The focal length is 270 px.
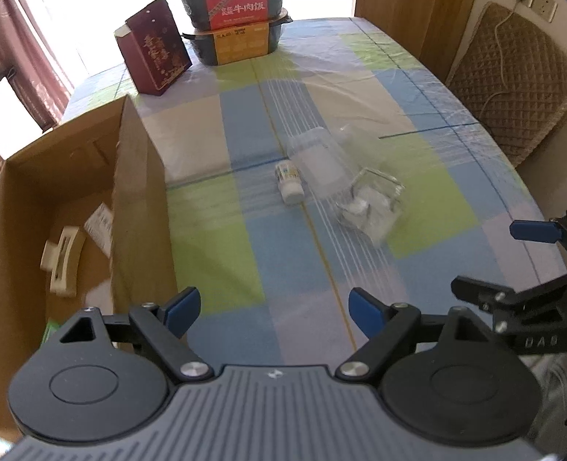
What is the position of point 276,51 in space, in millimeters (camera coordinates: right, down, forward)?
(-12, -364, 472)

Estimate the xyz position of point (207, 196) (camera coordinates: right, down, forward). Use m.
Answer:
(-0.093, -0.041, 0.324)

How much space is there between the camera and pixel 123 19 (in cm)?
104.8

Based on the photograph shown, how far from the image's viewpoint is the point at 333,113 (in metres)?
0.39

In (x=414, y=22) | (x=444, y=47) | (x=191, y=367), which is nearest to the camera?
(x=191, y=367)

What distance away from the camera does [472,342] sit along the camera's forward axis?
6.1 centimetres

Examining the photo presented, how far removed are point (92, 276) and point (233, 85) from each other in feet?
1.23

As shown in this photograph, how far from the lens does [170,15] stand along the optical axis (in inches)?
13.26

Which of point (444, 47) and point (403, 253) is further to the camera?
point (444, 47)

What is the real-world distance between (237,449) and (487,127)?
102.3cm

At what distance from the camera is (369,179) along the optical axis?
302 mm

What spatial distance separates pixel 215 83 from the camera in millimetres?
426

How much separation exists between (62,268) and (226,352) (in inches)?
9.10

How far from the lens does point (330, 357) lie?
24.1 cm

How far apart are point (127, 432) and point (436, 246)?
1.087 feet

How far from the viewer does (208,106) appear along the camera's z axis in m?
0.40

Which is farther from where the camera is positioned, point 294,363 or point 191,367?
point 294,363

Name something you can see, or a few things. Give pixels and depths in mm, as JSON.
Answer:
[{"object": "white printed card", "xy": [99, 225], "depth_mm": 276}, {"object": "open brown cardboard box", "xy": [141, 195], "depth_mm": 228}, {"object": "maroon gift box", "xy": [154, 51], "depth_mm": 353}]
